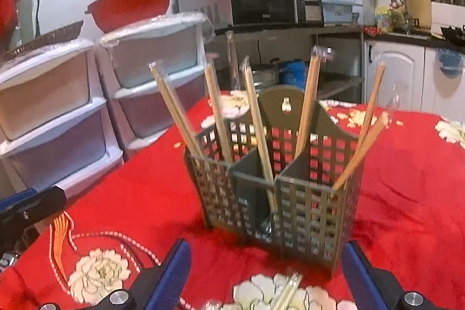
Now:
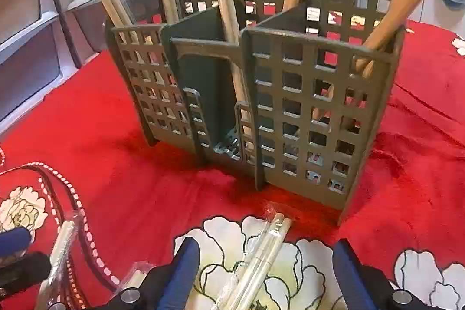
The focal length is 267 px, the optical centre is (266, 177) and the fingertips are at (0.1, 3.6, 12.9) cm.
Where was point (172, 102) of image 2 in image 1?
[229, 205]
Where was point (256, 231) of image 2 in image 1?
[282, 282]
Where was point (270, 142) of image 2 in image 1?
[290, 232]
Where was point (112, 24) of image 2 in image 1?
[189, 152]
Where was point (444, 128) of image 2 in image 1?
[407, 211]
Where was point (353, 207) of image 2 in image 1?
[340, 267]
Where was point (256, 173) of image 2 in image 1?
[281, 249]
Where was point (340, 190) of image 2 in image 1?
[329, 258]
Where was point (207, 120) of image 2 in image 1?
[250, 217]
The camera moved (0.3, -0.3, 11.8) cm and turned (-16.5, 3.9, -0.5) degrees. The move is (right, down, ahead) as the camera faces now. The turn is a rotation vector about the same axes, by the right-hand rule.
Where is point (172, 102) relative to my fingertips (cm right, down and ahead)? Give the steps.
Same point in image 1: (229, 205)
Lens distortion: too large to triangulate
Depth ≈ 16.2 cm
Right of the camera ≈ -6.1 cm
Down from the camera ≈ -4.9 cm
From the fingertips = (right, down, depth) - fingertips = (-6.1, -4.9, 16.2) - (0.1, 3.6, 12.9) = (-6.2, -8.5, 3.3) cm
Between the fingers? no
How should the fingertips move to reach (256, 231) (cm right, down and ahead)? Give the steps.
Same point in image 1: (282, 282)
Lens distortion: too large to triangulate
Depth ≈ 15.3 cm
Right of the camera = (x - centre x) × depth / focal length = (256 - 266) × 15.3 / 267 = -0.6 cm
Down from the camera = (y - centre y) × depth / focal length = (231 - 177) × 15.3 / 267 = 3.1 cm
From the fingertips = (right, down, depth) - fingertips = (-0.6, 3.1, 15.3) - (0.1, 3.6, 12.9) = (-0.7, -0.5, 2.4) cm
Between the fingers? no
